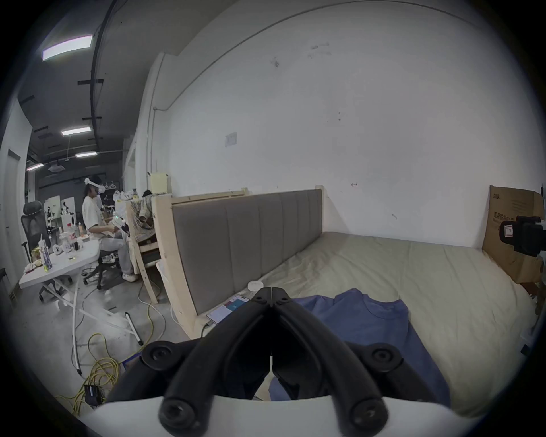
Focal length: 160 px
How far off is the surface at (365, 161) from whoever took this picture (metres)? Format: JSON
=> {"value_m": 1.06}
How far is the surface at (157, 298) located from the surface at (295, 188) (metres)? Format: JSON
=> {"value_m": 1.88}
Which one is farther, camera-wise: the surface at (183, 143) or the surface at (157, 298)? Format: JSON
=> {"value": "surface at (183, 143)"}
